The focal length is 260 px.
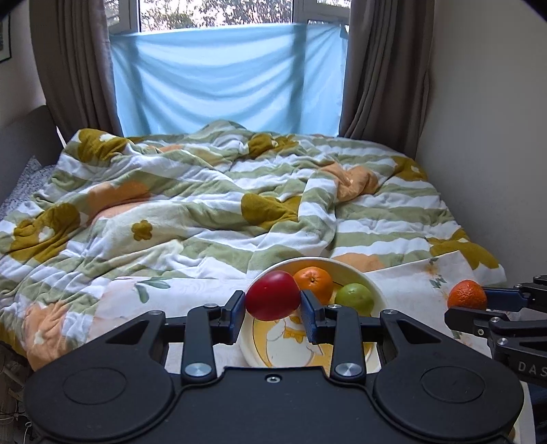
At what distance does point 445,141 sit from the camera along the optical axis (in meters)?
0.913

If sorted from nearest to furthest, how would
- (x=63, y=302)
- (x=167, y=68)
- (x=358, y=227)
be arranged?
(x=63, y=302) < (x=358, y=227) < (x=167, y=68)

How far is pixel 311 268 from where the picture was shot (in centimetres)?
32.4

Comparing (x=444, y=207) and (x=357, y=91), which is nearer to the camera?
(x=444, y=207)

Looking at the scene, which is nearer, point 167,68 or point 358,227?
point 358,227

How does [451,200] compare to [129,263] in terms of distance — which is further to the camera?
[451,200]

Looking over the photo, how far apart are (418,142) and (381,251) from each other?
930mm

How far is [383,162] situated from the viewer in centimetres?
94.9

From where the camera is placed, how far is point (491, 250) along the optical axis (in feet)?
2.290

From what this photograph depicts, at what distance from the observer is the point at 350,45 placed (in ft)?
3.040

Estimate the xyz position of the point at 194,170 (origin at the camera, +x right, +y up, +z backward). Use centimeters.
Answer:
(-27.2, 23.7, -83.3)

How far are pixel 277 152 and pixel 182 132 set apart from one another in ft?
2.247

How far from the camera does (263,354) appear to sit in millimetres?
282

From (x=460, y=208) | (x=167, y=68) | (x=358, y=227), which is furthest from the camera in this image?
(x=167, y=68)

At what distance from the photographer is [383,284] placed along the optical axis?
0.372 meters

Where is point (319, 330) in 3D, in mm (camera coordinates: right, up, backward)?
(19, -38, -100)

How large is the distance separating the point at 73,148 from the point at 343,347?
114.9 centimetres

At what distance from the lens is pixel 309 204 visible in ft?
2.291

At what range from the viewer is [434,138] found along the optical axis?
1.000 metres

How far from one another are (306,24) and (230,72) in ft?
1.598

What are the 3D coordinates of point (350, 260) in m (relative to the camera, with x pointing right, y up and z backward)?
(0.182, -0.050, -0.584)

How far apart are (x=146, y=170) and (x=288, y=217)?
1.626 feet

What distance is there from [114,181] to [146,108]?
2.525 ft
